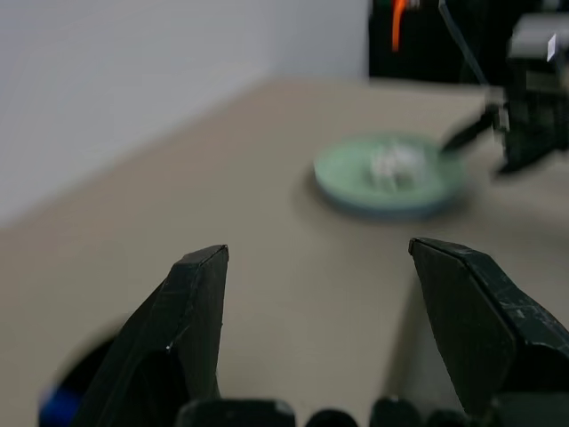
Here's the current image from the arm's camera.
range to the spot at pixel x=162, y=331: 6.2 cm
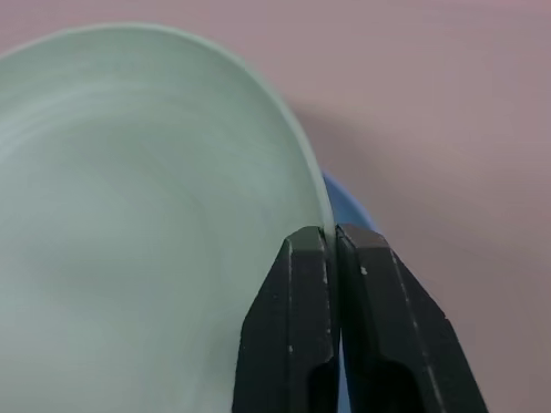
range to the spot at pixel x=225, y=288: 12.4 cm
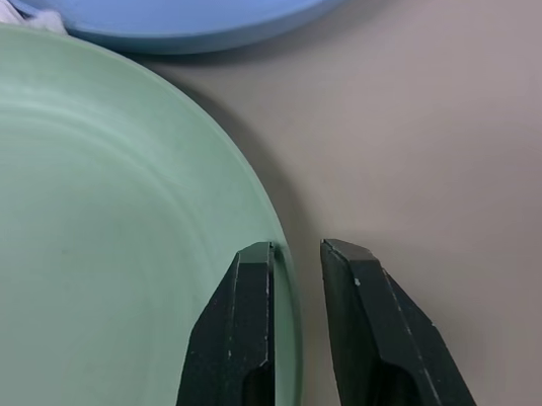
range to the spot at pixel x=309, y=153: 13.5 cm
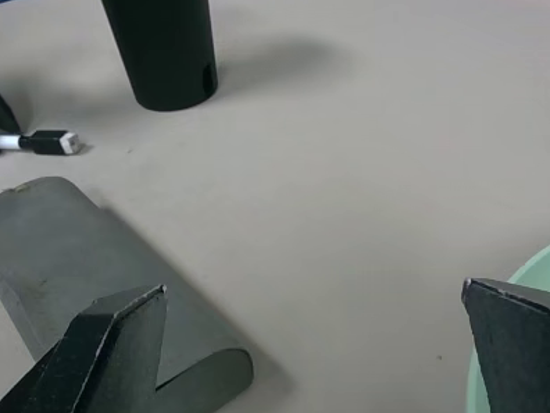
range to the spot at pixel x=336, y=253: 23.8 cm
